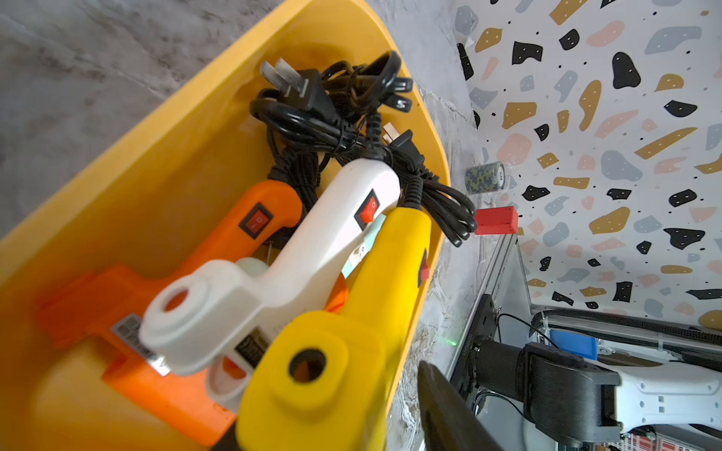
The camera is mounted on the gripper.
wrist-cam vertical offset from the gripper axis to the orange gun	up 2.4 cm
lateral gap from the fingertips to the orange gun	left 9.5 cm
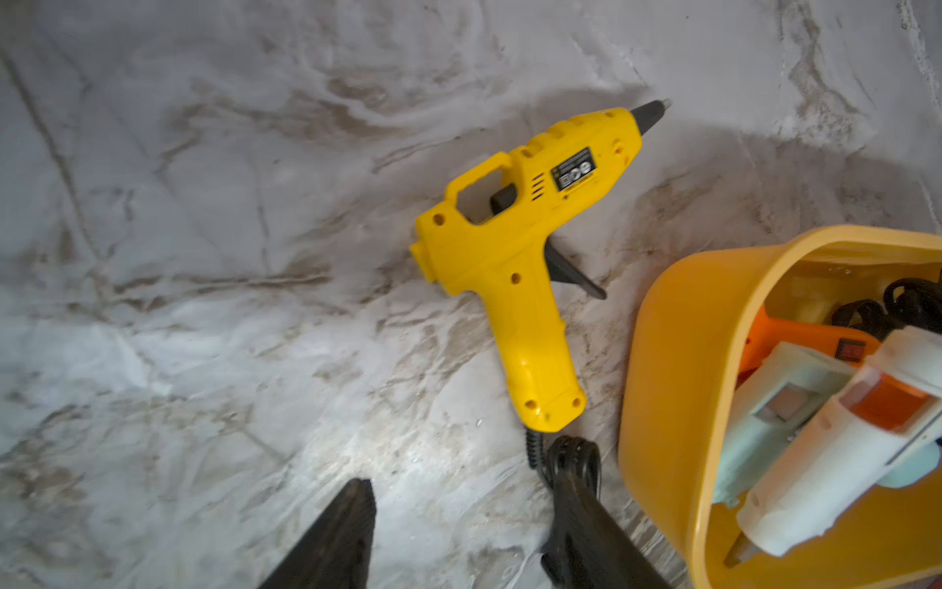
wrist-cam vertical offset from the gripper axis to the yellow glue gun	up 4.3 cm
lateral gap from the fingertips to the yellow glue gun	right 1.2 cm
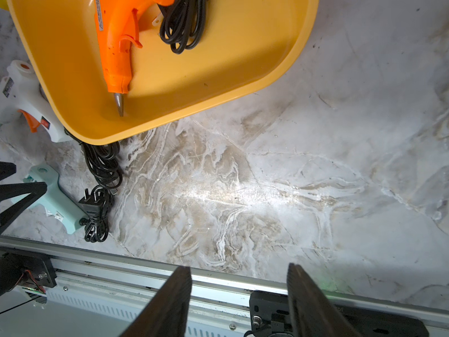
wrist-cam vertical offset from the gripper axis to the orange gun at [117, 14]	up 12.7 cm
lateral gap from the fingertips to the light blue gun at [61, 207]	left 28.1 cm
